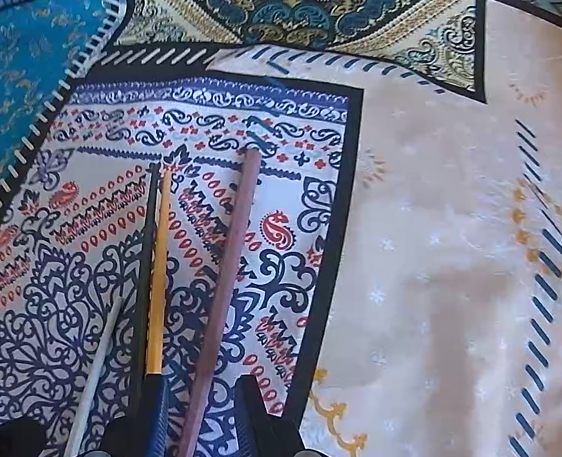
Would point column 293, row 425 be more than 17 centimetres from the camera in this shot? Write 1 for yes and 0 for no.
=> 0
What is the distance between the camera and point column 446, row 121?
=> 18.3 centimetres
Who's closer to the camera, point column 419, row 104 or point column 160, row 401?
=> Point column 160, row 401
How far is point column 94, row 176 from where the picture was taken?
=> 17.7 centimetres
